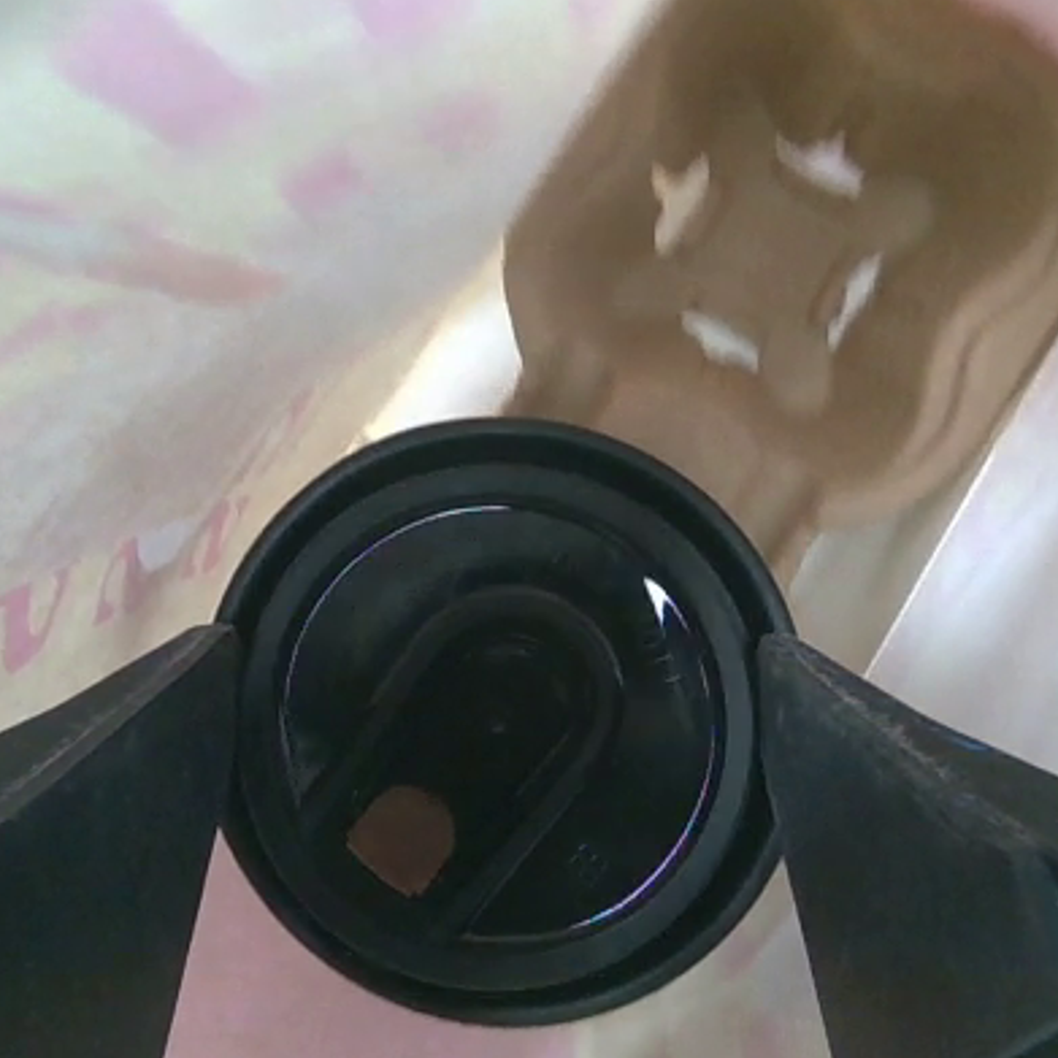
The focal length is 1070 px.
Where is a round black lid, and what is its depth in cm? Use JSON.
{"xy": [499, 796], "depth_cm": 16.9}
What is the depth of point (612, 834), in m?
0.168
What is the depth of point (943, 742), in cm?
10.2
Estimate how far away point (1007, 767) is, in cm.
9.6
